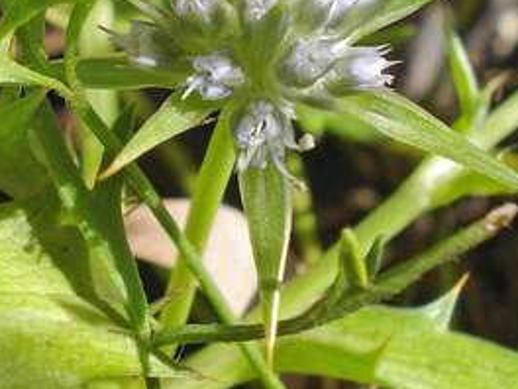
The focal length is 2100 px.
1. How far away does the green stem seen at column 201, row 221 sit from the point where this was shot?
Around 110 mm.
